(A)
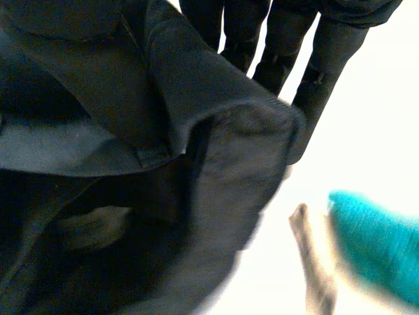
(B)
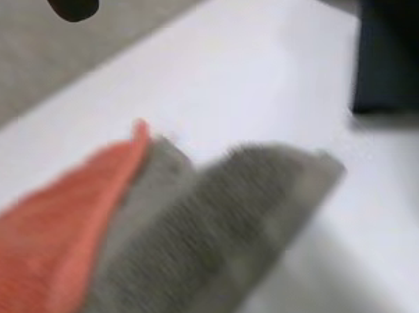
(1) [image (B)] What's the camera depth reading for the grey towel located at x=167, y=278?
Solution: 0.26 metres
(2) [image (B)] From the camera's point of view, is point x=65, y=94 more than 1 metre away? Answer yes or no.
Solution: no
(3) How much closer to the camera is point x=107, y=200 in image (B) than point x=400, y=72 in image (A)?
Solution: 0.16 metres
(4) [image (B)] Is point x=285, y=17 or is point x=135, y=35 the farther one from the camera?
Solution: point x=135, y=35
